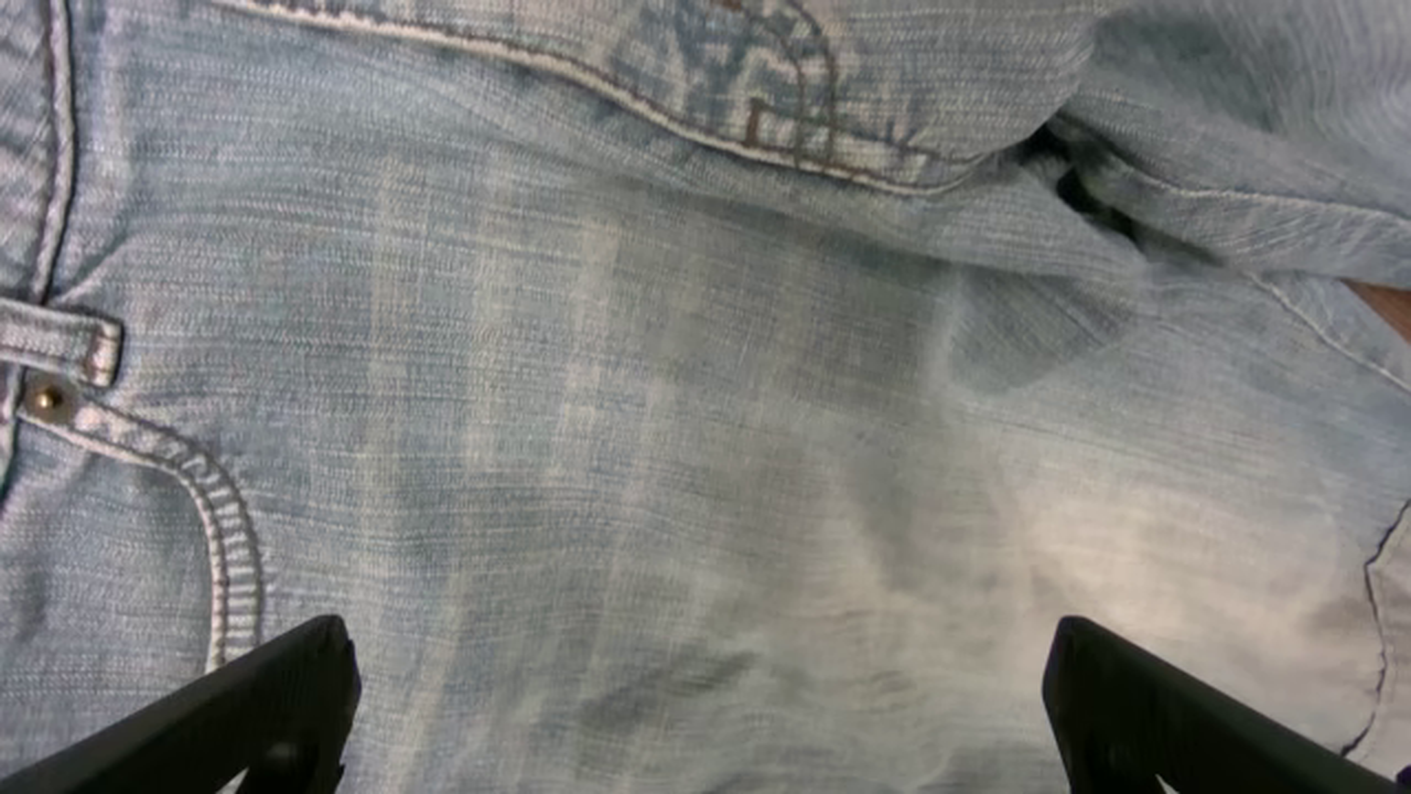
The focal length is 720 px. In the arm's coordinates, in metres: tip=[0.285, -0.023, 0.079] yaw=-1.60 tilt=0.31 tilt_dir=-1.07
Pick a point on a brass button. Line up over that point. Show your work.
Brass button: pixel (51, 398)
Going straight down, the gripper lands at: (605, 426)
Offset right in the image ≈ -0.114 m
Offset up in the image ≈ 0.016 m
Image right, in the arm's axes = (cos(yaw), sin(yaw)) = (cos(-1.60), sin(-1.60)) = (-0.029, -1.000)
Image up, in the arm's axes = (-sin(yaw), cos(yaw)) = (1.000, -0.029)
Move = offset right * image right + offset up * image up = -0.114 * (-0.029, -1.000) + 0.016 * (1.000, -0.029) = (0.019, 0.114) m
Goal = tip + move = (0.285, -0.023) + (0.019, 0.114) = (0.304, 0.091) m
Length of the move = sqrt(0.019^2 + 0.114^2) = 0.116 m
Lined up before the move (within 0.02 m)? 0.116 >= 0.02, so no
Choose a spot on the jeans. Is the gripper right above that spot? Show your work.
Jeans: pixel (708, 351)
Going straight down, the gripper lands at: (605, 426)
Offset right in the image ≈ 0.027 m
Offset up in the image ≈ 0.018 m
Image right, in the arm's axes = (cos(yaw), sin(yaw)) = (cos(-1.60), sin(-1.60)) = (-0.029, -1.000)
Image up, in the arm's axes = (-sin(yaw), cos(yaw)) = (1.000, -0.029)
Move = offset right * image right + offset up * image up = 0.027 * (-0.029, -1.000) + 0.018 * (1.000, -0.029) = (0.017, -0.028) m
Goal = tip + move = (0.285, -0.023) + (0.017, -0.028) = (0.302, -0.051) m
Length of the move = sqrt(0.017^2 + (-0.028)^2) = 0.033 m
Lined up (within 0.02 m)? 0.033 >= 0.02, so no
